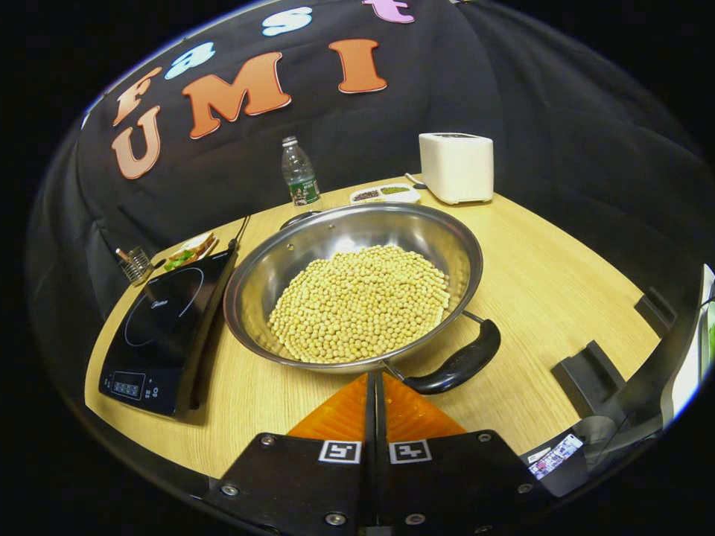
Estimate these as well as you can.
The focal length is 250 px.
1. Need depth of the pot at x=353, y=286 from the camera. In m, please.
Approx. 0.278 meters.
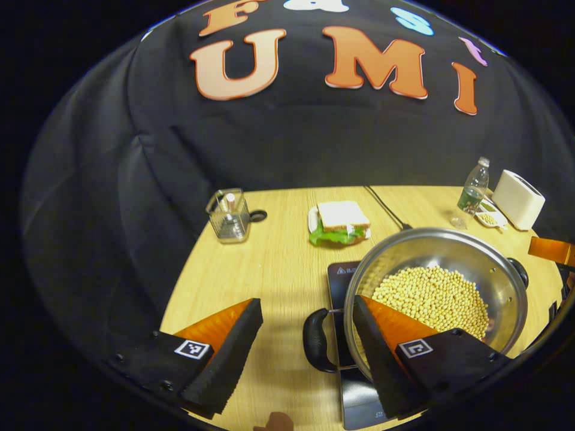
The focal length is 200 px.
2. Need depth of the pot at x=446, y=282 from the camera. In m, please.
Approx. 0.206 meters.
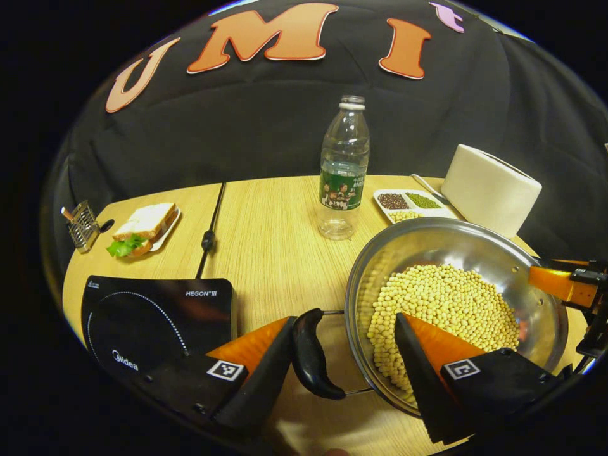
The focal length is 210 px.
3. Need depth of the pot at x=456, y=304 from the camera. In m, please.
Approx. 0.174 meters.
